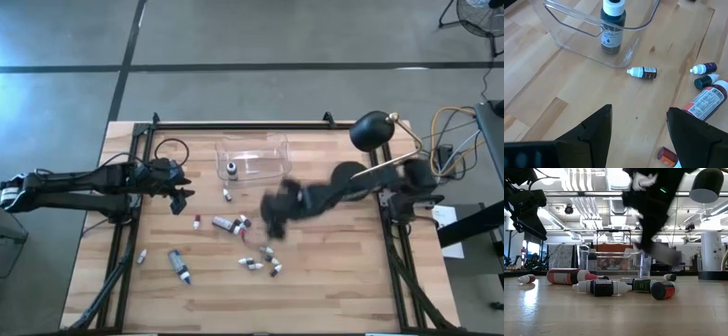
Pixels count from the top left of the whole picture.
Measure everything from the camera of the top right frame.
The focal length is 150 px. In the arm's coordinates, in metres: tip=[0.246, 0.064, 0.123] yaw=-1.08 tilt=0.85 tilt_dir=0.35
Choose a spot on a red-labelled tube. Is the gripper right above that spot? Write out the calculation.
Red-labelled tube: at (708, 101)
Going straight down, the gripper lands at: (621, 139)
Gap right in the image: about 0.123 m
Gap up in the image: about 0.050 m
Image right, in the arm's axes = (cos(yaw), sin(yaw)) = (cos(-1.08), sin(-1.08)) = (0.471, -0.882)
Image up, in the arm's axes = (-sin(yaw), cos(yaw)) = (0.882, 0.471)
Move = gap right * image right + gap up * image up = 0.123 * (0.471, -0.882) + 0.050 * (0.882, 0.471) = (0.102, -0.085) m
New position = tip + move = (0.246, 0.064) + (0.102, -0.085) = (0.348, -0.021) m
Length of the move = sqrt(0.102^2 + (-0.085)^2) = 0.133 m
Lined up (within 0.02 m)? 0.133 >= 0.02, so no
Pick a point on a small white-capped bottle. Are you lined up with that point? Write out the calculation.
Small white-capped bottle: at (643, 72)
Going straight down, the gripper lands at: (621, 139)
Gap right in the image: about 0.030 m
Gap up in the image: about 0.101 m
Image right, in the arm's axes = (cos(yaw), sin(yaw)) = (cos(-1.08), sin(-1.08)) = (0.471, -0.882)
Image up, in the arm's axes = (-sin(yaw), cos(yaw)) = (0.882, 0.471)
Move = gap right * image right + gap up * image up = 0.030 * (0.471, -0.882) + 0.101 * (0.882, 0.471) = (0.103, 0.021) m
New position = tip + move = (0.246, 0.064) + (0.103, 0.021) = (0.349, 0.085) m
Length of the move = sqrt(0.103^2 + 0.021^2) = 0.105 m
Lined up (within 0.02 m)? 0.105 >= 0.02, so no
